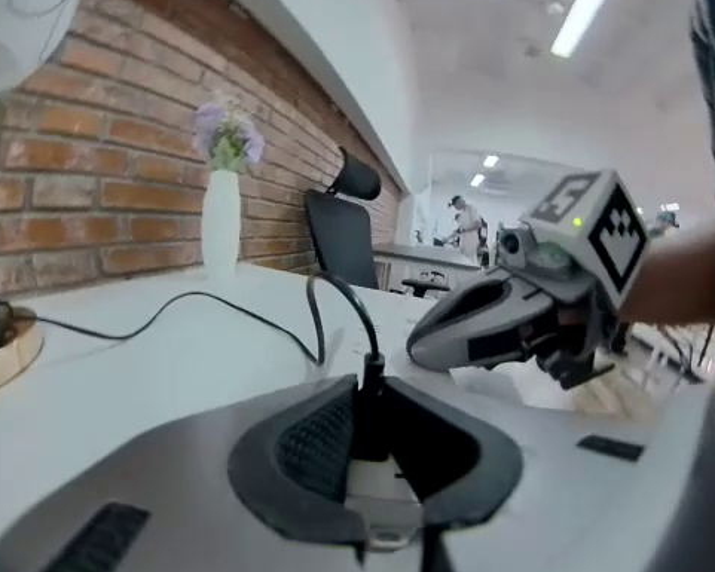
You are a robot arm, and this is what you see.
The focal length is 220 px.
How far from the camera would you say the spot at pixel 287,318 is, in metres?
Approximately 0.291 m.
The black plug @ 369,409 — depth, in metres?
Approximately 0.109 m.
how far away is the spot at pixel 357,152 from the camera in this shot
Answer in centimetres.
Approximately 121.9 cm.
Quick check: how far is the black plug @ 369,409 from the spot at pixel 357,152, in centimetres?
Approximately 141.1 cm.
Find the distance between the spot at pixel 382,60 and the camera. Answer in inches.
Approximately 36.9 in.
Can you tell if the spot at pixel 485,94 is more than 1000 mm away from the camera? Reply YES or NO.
YES.
